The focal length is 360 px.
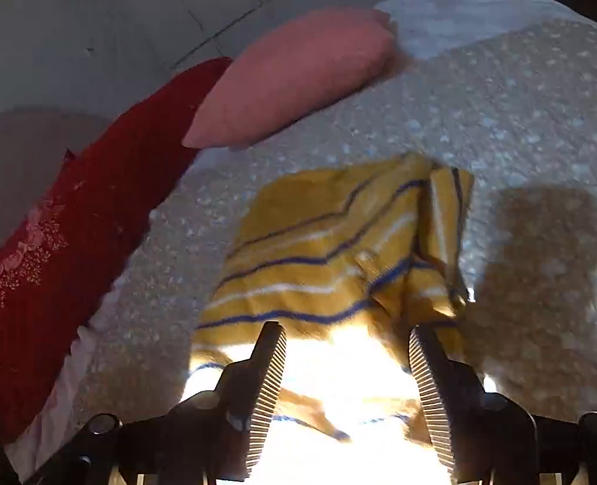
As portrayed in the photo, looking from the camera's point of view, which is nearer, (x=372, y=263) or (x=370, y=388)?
(x=370, y=388)

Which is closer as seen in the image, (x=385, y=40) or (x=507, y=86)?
(x=507, y=86)

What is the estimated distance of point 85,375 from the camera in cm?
46.8

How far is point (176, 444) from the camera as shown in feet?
0.221

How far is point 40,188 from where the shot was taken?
132.7 cm

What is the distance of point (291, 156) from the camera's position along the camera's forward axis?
1.733ft

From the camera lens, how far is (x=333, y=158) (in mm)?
454

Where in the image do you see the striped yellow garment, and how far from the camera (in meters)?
[336,243], 0.252 meters

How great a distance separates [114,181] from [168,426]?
2.380ft

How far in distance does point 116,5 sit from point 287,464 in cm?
271.4

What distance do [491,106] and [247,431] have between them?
40.3 centimetres

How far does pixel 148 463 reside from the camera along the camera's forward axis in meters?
0.068

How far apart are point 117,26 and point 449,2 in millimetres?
2133

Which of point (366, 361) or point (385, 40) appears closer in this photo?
point (366, 361)

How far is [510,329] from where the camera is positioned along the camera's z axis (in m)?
0.192

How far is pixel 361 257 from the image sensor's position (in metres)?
0.225

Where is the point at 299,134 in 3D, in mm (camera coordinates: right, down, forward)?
(-1, -175, 573)

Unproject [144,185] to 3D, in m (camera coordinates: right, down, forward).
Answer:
(-0.339, -0.121, 0.739)
